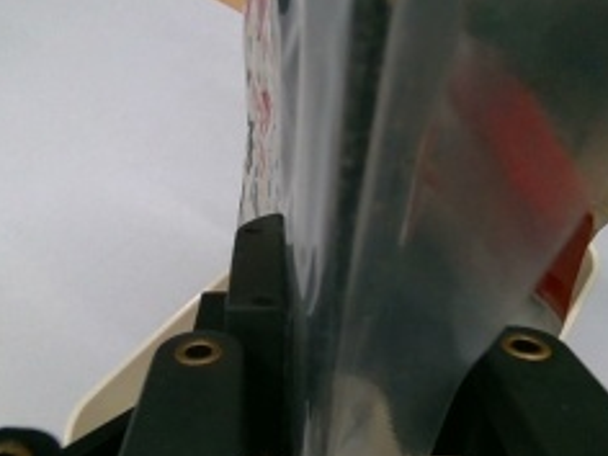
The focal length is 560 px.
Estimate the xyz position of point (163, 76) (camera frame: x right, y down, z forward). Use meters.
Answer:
(-0.114, -0.123, 0.448)

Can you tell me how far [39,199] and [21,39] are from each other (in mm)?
177

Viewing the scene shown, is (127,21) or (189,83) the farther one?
(127,21)

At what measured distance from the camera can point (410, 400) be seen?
0.240 ft

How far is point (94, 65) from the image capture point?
445 millimetres

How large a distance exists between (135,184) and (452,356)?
13.34 inches

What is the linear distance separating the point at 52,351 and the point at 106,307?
37mm

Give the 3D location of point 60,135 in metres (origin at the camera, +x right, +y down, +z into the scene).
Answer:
(-0.176, -0.067, 0.396)

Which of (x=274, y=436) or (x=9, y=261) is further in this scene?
(x=9, y=261)

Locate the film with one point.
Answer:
(382, 300)

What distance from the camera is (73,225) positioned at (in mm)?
352

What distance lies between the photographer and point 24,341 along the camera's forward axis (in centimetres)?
30.2

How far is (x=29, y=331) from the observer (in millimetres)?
307

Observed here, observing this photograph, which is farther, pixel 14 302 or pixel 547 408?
pixel 14 302

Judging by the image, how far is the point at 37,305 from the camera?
0.316 m

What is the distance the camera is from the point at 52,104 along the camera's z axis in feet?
1.359

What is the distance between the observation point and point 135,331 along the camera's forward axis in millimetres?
315

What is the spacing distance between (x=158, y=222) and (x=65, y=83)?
15.8 centimetres
